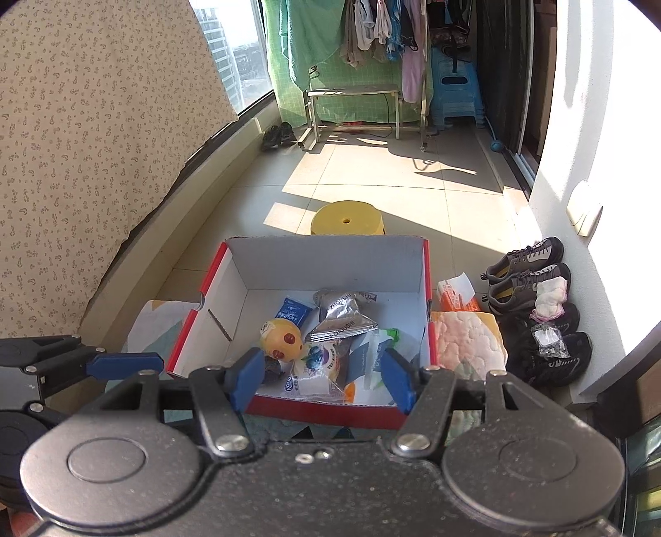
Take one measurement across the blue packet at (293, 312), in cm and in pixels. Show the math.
True span ≈ 4.0 cm
Edges: (280, 306), (305, 318)
Span in the image = √((305 - 280)² + (318 - 306)²) = 28 px
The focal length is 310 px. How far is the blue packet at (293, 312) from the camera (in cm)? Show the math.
Distance from the camera = focal length × true span / span in the image = 310 × 4.0 / 28 = 44.3 cm
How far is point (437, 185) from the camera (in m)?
1.293
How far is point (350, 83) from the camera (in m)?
1.546
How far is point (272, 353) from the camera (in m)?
0.331
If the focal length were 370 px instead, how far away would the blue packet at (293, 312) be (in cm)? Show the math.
Distance from the camera = focal length × true span / span in the image = 370 × 4.0 / 28 = 52.9 cm
